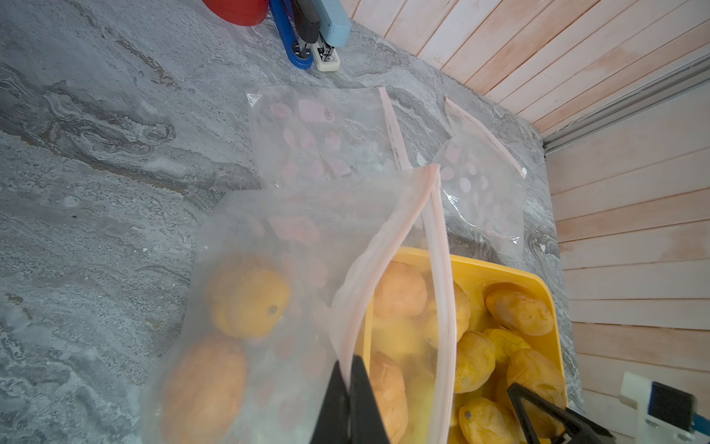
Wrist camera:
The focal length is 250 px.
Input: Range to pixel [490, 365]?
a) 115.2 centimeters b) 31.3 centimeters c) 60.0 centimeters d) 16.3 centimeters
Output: b)
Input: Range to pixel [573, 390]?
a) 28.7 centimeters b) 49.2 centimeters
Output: b)
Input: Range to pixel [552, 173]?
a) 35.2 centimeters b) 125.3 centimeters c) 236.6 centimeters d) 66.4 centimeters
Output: d)
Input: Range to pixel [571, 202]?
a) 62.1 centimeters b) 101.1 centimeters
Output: a)
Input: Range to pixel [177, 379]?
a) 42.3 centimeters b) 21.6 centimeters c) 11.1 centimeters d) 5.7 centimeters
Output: b)
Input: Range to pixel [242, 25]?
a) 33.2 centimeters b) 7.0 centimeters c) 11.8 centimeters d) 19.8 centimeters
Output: a)
